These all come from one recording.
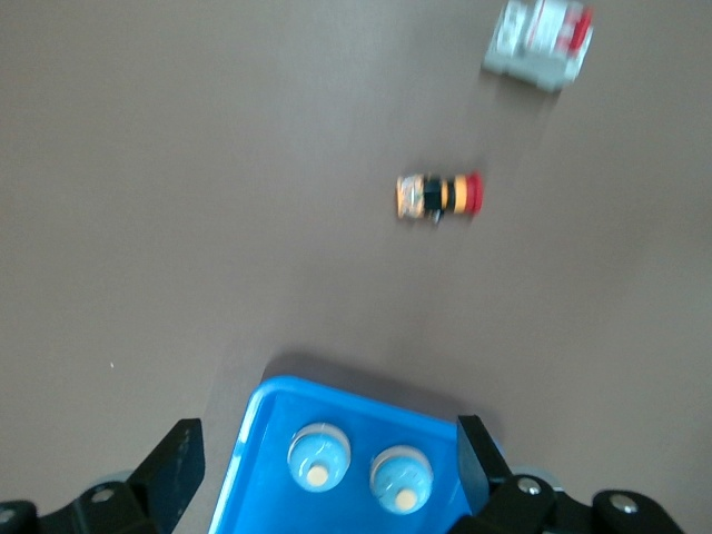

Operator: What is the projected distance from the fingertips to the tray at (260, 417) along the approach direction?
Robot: 0.247 m
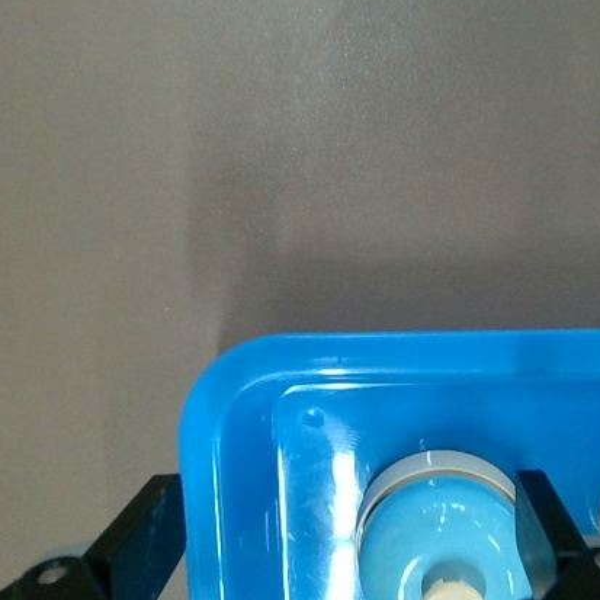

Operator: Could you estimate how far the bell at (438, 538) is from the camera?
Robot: 0.172 m
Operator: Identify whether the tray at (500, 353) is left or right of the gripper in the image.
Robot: right
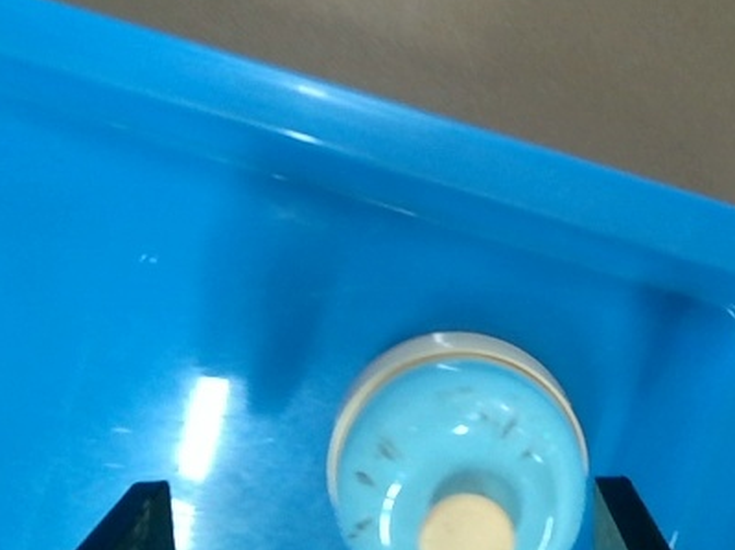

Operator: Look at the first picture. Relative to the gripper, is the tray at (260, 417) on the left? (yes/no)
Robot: yes
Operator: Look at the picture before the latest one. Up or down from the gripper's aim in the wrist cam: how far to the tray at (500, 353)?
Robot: 0.035 m up
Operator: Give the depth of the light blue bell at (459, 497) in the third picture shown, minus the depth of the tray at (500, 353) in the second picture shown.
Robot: -0.025 m
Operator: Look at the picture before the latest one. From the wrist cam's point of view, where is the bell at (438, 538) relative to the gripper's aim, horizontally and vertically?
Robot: 0.027 m to the right / 0.022 m down
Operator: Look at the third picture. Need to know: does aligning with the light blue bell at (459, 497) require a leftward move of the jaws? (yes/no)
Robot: no
